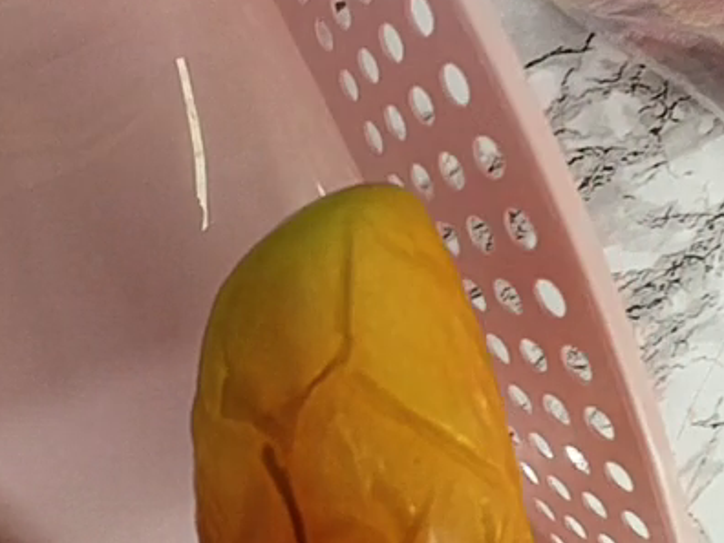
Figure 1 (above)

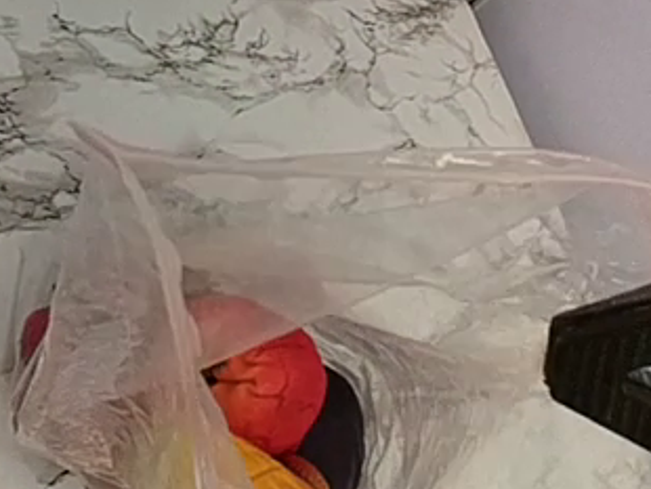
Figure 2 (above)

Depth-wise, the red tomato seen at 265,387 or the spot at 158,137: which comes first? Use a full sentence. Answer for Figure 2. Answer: Out of the red tomato seen at 265,387 and the spot at 158,137, closest to the camera is the red tomato seen at 265,387.
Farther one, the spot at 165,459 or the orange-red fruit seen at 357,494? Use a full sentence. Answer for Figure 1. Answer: Of the spot at 165,459 and the orange-red fruit seen at 357,494, the more remote from the camera is the spot at 165,459.
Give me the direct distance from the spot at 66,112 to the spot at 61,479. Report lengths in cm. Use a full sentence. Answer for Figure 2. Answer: From the spot at 66,112 to the spot at 61,479 it is 21.7cm.
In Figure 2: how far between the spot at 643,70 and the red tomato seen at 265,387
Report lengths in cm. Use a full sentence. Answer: The spot at 643,70 and the red tomato seen at 265,387 are 54.8cm apart.
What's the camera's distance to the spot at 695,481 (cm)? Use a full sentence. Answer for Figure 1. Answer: Along the camera's viewing axis, the spot at 695,481 is 21.6cm out.
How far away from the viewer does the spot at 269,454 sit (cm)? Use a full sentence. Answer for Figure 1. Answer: Along the camera's viewing axis, the spot at 269,454 is 6.7cm out.
